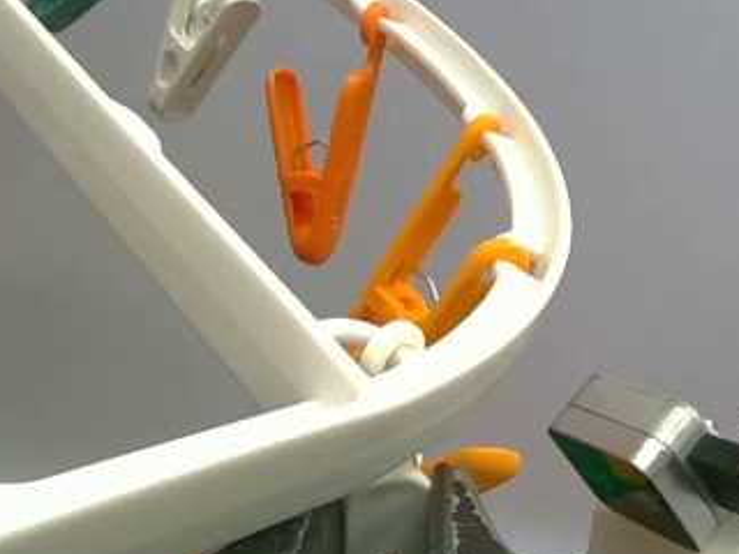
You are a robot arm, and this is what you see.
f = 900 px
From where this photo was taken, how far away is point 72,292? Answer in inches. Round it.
Approximately 25 in.

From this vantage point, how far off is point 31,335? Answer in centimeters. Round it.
It's roughly 63 cm from the lens.

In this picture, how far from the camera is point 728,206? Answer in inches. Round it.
Estimated at 30 in.

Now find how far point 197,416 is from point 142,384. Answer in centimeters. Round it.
My estimate is 5 cm.

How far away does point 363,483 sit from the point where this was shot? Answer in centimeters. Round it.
Depth: 12 cm.

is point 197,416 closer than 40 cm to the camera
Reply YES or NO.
NO

